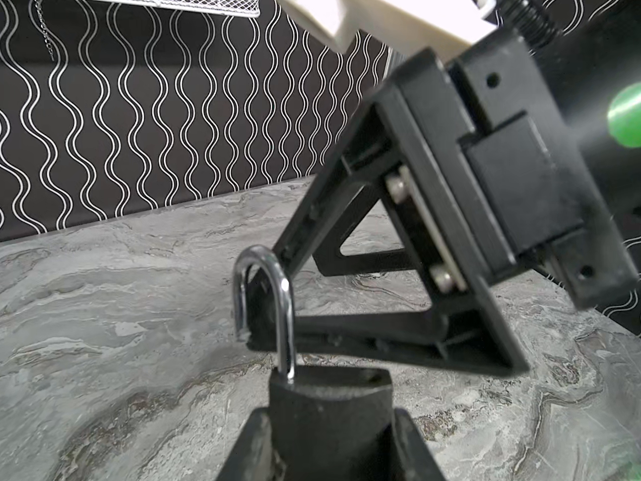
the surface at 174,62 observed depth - 55.2 cm
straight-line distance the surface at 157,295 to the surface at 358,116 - 46.0 cm
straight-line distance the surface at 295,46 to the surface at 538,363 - 65.5 cm
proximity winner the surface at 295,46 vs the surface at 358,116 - the surface at 358,116
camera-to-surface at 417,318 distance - 8.7 cm
